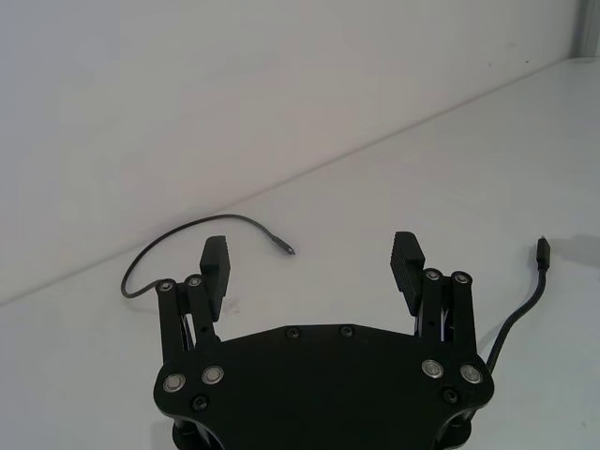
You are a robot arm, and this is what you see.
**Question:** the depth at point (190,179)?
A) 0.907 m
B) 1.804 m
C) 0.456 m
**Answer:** C) 0.456 m

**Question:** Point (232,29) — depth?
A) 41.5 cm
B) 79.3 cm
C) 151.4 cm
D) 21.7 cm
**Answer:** A) 41.5 cm

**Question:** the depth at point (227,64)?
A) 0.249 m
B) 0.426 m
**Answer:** B) 0.426 m

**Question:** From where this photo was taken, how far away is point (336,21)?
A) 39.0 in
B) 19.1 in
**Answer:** B) 19.1 in

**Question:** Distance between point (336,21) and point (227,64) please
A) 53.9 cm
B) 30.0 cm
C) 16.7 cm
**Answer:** C) 16.7 cm

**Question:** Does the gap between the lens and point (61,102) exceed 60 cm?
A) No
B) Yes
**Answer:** A) No

